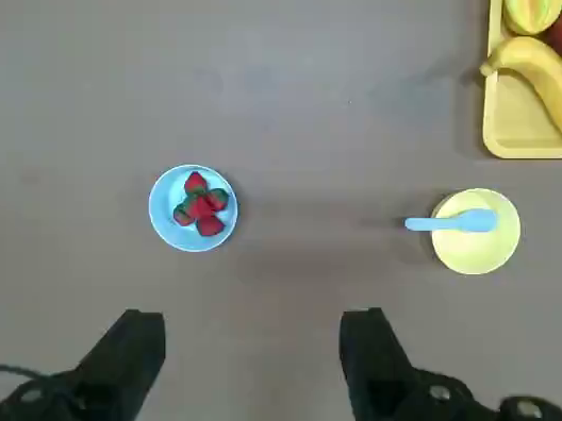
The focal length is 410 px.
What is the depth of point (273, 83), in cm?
56.9
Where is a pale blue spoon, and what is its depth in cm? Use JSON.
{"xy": [452, 223], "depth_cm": 55.0}
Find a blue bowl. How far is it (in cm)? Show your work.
Position in the image: (160, 207)
Edge pixels: (148, 208), (238, 208)
Apparent span = 238 - 148 = 90 px
True span ~ 12.1 cm
Distance = focal length * true span / apparent span = 410 * 12.1 / 90 = 55.1 cm
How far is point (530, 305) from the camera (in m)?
0.614
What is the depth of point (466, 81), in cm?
56.4
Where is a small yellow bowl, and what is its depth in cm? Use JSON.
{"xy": [476, 254], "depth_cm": 57.6}
